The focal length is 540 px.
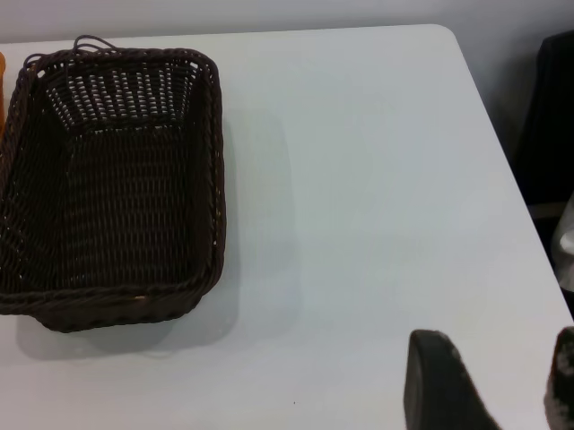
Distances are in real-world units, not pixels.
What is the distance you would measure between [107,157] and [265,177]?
0.180 meters

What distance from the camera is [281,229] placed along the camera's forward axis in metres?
0.563

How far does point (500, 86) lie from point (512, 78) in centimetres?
2.2

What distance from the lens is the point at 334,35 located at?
0.738 m

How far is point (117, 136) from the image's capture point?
634 millimetres

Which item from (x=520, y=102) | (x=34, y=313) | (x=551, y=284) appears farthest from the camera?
(x=520, y=102)

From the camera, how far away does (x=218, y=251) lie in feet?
1.478

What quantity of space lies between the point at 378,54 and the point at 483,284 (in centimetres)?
34.5

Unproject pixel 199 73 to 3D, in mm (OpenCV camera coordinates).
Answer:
(-88, -156, 583)

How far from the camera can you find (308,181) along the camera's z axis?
0.597 metres

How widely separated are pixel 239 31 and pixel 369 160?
0.314 metres

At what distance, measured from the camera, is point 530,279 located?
0.527 metres

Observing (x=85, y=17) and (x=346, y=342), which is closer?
(x=346, y=342)

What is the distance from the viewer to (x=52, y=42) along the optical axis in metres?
0.758

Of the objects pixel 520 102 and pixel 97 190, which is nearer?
pixel 97 190

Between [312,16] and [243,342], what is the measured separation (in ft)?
1.618

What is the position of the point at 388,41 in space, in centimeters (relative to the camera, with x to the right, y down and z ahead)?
(14.2, -23.8, 73.1)

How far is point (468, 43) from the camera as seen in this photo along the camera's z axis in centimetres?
84.1

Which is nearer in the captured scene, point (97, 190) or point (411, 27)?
point (97, 190)

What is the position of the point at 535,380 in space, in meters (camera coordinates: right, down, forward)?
(0.218, 0.138, 0.473)

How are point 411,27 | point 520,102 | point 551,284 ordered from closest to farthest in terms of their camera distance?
point 551,284 < point 411,27 < point 520,102

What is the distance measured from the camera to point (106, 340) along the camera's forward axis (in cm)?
49.9

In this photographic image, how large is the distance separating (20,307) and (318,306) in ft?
0.829
